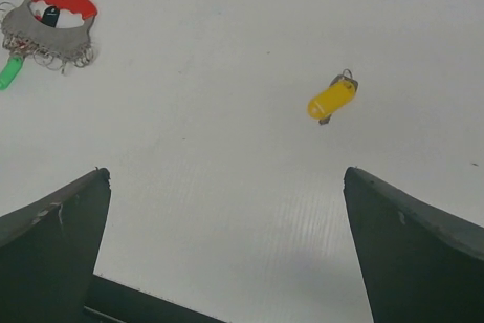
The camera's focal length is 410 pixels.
How far is the yellow-covered key at <341, 92> from where the picture was taken? -> Roughly 0.375 m.
Would you need to slide right to line up with the yellow-covered key at <341, 92>? -> Yes
